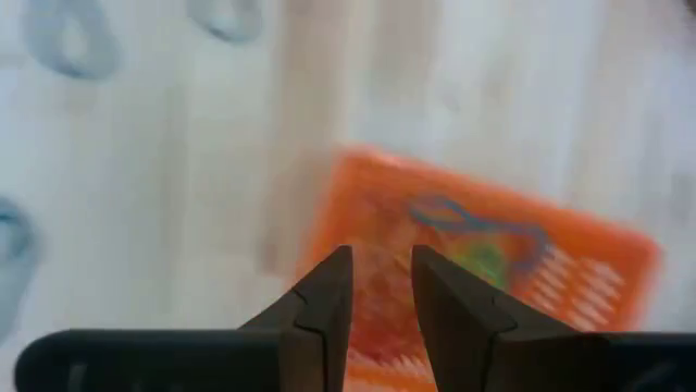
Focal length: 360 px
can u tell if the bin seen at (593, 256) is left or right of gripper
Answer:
right
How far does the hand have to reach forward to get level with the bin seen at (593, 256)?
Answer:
6.5 cm
